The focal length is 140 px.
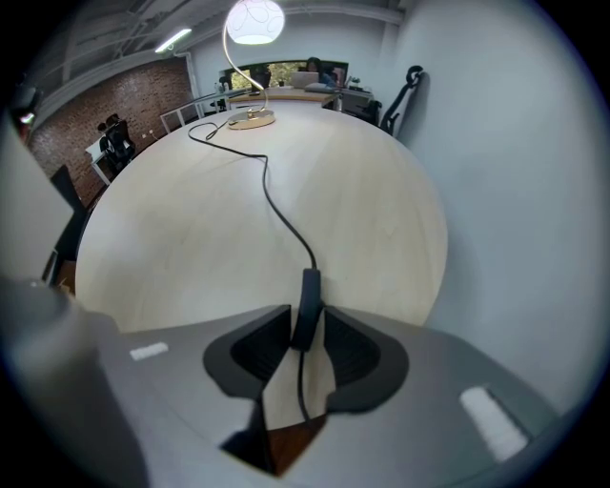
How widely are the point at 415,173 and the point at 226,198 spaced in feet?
1.178

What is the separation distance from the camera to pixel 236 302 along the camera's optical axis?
114 mm

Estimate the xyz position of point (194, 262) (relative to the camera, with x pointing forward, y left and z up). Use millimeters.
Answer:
(131, 119, -25)

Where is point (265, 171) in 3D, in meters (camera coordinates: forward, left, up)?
(0.218, 0.067, 0.112)

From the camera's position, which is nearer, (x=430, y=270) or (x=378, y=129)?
(x=430, y=270)

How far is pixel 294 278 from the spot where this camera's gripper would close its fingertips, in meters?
0.028

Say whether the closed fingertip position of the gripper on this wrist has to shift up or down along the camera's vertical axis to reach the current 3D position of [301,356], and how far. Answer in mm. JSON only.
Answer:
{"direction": "down", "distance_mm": 50}

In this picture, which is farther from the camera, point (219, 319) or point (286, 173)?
point (286, 173)

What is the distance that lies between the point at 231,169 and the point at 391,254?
0.914 ft

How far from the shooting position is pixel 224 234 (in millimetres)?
151

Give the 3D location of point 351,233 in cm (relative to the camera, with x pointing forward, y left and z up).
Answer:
(15.9, -5.1, 0.8)

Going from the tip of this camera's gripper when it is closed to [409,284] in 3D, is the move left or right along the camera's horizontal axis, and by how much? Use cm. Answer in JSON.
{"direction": "right", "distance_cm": 11.4}

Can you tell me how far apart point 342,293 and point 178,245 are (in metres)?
0.192

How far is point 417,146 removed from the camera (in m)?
0.771

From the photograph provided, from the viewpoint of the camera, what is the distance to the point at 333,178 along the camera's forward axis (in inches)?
8.40

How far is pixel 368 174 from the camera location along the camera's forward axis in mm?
227

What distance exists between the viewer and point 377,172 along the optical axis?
0.236 meters

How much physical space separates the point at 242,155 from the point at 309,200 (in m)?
0.186

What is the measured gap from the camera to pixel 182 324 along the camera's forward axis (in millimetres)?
98

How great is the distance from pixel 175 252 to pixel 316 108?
0.735 m

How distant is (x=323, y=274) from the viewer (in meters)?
0.132

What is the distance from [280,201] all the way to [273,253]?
7.4cm

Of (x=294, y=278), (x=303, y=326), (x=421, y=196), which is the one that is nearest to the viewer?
(x=303, y=326)

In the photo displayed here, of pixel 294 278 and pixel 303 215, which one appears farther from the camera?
pixel 303 215

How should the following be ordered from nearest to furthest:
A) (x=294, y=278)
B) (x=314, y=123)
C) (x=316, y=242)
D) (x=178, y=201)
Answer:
1. (x=294, y=278)
2. (x=316, y=242)
3. (x=178, y=201)
4. (x=314, y=123)

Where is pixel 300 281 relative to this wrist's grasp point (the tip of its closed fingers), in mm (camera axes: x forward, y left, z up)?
(21, -2, 15)

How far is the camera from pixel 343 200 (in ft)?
0.615
